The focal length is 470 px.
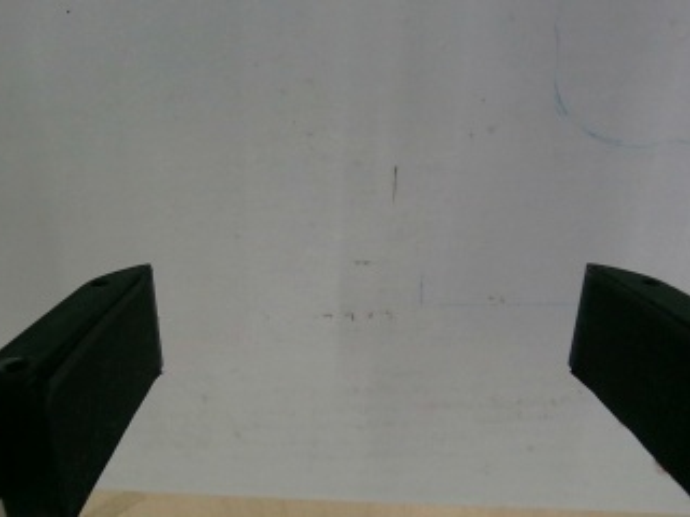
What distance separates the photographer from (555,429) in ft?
0.799

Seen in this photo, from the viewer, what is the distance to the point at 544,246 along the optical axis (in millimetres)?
214

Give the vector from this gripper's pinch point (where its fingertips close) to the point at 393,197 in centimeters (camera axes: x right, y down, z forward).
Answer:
(1.8, -3.3, 9.6)

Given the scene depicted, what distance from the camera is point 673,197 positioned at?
0.205 metres

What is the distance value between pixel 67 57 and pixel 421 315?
0.639ft

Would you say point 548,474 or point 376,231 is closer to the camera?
point 376,231

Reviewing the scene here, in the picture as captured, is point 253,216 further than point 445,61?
Yes

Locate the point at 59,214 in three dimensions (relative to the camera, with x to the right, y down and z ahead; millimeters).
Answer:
(-136, -21, 215)

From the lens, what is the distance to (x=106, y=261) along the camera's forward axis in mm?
222

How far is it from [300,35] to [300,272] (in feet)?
0.335

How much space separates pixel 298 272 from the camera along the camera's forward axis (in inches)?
8.68

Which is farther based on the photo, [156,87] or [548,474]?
[548,474]

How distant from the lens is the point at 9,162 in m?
0.208

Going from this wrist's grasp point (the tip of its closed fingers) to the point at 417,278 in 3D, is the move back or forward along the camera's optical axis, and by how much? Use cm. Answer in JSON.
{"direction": "forward", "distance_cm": 10.7}

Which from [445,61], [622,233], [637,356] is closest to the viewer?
[637,356]

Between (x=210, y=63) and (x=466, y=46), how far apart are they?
0.105m

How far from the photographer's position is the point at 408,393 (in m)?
0.239

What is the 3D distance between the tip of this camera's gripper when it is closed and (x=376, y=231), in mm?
103

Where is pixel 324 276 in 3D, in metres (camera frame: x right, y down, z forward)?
(-0.010, 0.009, 0.221)

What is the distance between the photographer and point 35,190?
212 millimetres

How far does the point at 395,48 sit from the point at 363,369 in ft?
0.486

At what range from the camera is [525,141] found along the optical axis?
19.9cm

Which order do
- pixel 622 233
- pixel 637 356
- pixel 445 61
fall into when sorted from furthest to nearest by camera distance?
pixel 622 233 → pixel 445 61 → pixel 637 356

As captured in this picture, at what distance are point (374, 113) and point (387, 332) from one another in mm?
103

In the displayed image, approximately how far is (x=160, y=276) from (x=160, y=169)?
0.172ft

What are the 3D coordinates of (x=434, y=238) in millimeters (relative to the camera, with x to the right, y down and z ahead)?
(40, -9, 214)

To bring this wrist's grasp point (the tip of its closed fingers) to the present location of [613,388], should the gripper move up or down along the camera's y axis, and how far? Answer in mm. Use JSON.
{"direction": "down", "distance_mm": 18}
